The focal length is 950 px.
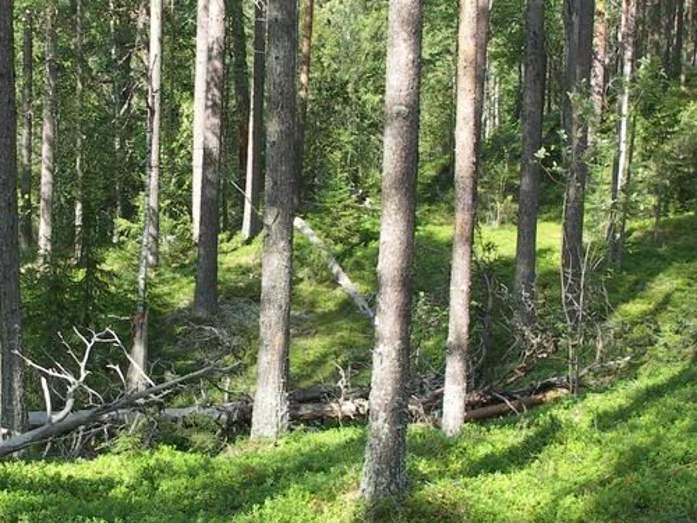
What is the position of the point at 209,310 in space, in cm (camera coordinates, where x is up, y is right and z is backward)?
(-104, -295, -2003)

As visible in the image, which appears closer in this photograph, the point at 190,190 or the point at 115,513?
the point at 115,513

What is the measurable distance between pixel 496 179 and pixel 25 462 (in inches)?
812

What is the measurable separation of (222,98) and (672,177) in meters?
12.7

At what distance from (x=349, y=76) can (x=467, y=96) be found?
29.9 metres

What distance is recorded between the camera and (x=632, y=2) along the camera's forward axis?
30804mm

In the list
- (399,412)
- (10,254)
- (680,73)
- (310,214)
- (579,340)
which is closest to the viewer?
(399,412)

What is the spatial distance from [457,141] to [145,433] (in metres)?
5.91

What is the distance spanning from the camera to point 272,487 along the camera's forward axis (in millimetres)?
10564

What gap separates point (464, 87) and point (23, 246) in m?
14.9

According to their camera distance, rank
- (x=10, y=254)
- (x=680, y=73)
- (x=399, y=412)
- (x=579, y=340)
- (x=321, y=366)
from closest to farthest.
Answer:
1. (x=399, y=412)
2. (x=10, y=254)
3. (x=579, y=340)
4. (x=321, y=366)
5. (x=680, y=73)

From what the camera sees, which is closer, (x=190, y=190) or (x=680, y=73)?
(x=190, y=190)

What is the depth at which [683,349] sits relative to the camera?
16.2 meters

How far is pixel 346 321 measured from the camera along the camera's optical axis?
20343 millimetres

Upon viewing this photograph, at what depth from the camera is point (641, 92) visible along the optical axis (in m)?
24.3

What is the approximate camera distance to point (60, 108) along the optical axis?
26834 mm

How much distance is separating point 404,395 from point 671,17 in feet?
107

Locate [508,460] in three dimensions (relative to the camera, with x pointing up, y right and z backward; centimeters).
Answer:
(-234, 182, -1148)

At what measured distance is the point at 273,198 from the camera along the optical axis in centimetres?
1255

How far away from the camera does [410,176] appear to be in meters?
9.73

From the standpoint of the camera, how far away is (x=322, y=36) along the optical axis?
41.8 metres

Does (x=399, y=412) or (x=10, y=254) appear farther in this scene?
(x=10, y=254)

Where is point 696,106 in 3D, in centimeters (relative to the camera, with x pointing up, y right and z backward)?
(501, 1118, -3389)
